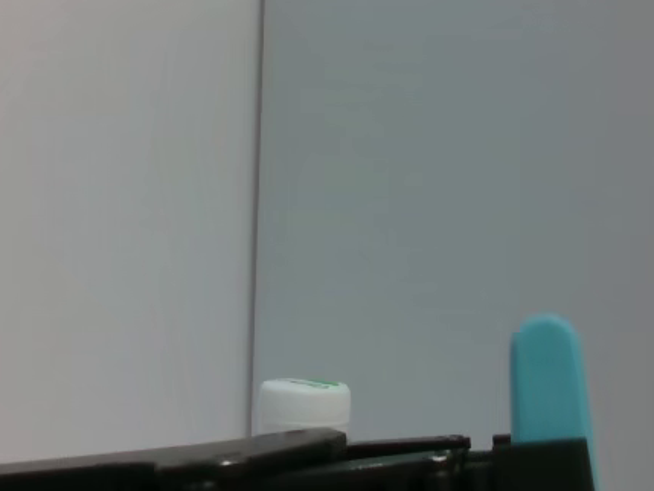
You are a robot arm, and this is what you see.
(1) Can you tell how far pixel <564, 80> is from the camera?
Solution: Approximately 22.3 inches.
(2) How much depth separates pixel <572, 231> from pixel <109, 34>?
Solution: Approximately 7.2 inches.
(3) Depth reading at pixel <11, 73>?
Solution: Approximately 27.4 inches.
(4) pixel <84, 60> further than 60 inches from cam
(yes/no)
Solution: No.
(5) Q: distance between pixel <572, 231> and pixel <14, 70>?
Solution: Approximately 16.8 inches.
